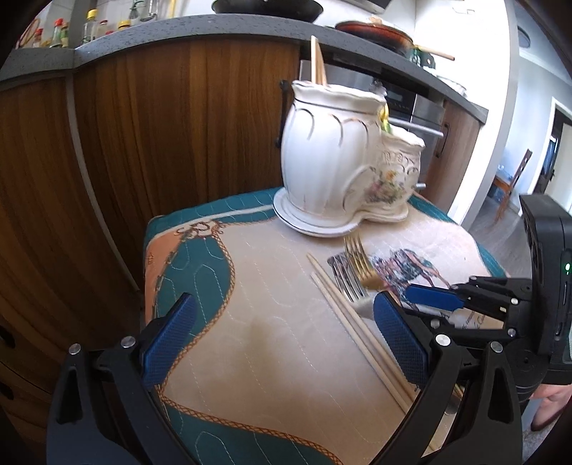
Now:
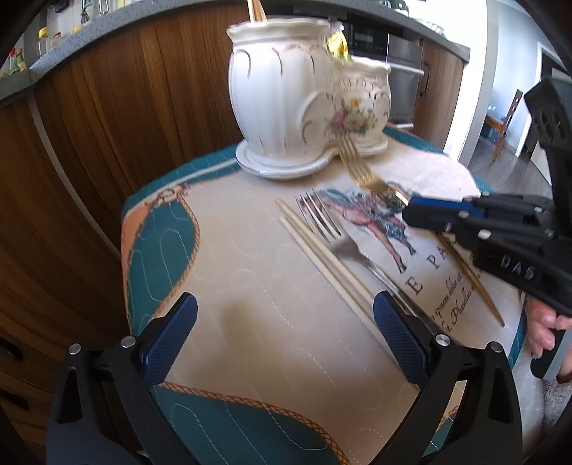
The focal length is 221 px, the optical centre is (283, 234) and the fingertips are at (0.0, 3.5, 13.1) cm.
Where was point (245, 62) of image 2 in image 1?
[308, 123]
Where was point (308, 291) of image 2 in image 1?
[333, 342]
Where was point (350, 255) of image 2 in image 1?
[370, 315]
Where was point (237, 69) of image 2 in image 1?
[297, 126]
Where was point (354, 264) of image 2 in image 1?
[372, 322]
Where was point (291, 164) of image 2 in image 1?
[325, 223]
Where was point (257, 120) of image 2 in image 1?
[306, 179]
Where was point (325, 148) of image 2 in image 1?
[356, 211]
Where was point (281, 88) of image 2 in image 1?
[337, 157]
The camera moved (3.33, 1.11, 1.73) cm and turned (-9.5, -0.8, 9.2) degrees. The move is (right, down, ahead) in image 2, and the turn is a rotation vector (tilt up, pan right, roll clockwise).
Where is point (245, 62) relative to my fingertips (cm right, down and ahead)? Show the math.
Same point in image 1: (308, 123)
Lens distortion: too large to triangulate
Depth by eye ~ 12.3 cm
Right of the camera ~ -2.7 cm
Down from the camera ~ -12.6 cm
From the fingertips = (right, down, depth) - fingertips = (-2.7, -12.6, 12.3) - (0.0, 3.5, 13.1) = (-2.7, -16.1, -0.8) cm
Between the fingers? no
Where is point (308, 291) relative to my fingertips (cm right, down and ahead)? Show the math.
Same point in image 1: (333, 342)
Lens distortion: too large to triangulate
Depth by eye ~ 13.9 cm
Right of the camera ~ 1.7 cm
Down from the camera ~ 3.7 cm
From the fingertips = (right, down, depth) - fingertips = (1.7, 3.7, 13.9) - (0.0, 3.5, 13.1) = (1.7, 0.2, 0.8) cm
Between the fingers? maybe
